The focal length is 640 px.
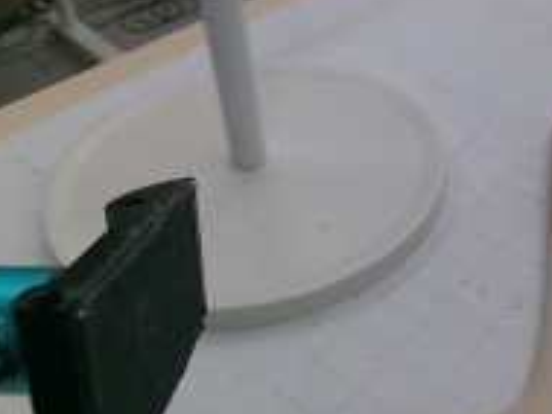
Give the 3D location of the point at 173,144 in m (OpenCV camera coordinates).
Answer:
(-0.055, -0.035, 0.366)

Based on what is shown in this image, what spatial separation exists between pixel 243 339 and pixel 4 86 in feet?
5.919

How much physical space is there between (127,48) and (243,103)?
1.787 metres

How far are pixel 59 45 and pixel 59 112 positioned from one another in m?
1.738

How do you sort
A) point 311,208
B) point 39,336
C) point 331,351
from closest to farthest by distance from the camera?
point 39,336 < point 331,351 < point 311,208

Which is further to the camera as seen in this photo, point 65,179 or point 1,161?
point 1,161

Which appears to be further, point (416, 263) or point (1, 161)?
point (1, 161)

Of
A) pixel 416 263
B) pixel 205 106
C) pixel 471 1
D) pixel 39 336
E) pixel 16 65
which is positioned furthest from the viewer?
pixel 16 65

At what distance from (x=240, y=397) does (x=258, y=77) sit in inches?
8.99

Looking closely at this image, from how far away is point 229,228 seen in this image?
30.4 centimetres

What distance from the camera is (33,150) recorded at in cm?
40.0

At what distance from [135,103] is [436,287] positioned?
0.746 feet

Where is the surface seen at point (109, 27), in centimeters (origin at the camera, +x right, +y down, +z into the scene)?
(-52.5, -58.0, 212.2)

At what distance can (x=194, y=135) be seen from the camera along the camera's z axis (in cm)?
36.8

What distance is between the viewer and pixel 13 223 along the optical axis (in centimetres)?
34.9

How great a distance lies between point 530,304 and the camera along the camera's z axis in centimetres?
25.7

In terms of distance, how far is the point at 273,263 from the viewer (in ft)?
0.926

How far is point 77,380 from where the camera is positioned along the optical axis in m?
0.071

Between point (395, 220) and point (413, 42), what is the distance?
20.5 cm

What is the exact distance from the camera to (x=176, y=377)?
0.305ft

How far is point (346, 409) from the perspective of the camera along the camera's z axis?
235 millimetres

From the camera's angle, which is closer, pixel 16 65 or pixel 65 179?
pixel 65 179

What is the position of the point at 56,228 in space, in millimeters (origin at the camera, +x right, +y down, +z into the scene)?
(-103, 10, 322)
